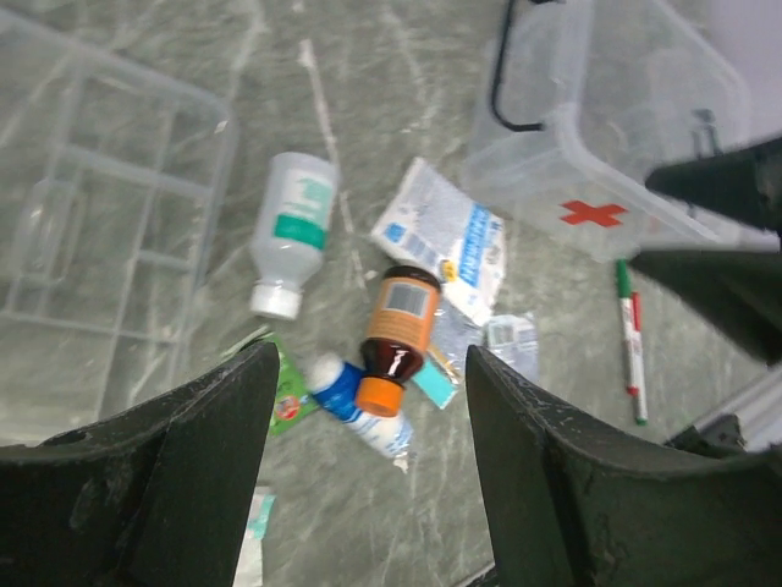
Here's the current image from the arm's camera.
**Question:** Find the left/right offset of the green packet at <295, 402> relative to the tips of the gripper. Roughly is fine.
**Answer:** left by 6 centimeters

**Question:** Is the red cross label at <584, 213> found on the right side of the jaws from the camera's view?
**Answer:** yes

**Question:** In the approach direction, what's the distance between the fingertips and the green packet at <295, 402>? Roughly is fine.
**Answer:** about 6 centimeters

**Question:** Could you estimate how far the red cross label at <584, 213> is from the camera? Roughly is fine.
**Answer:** about 38 centimeters

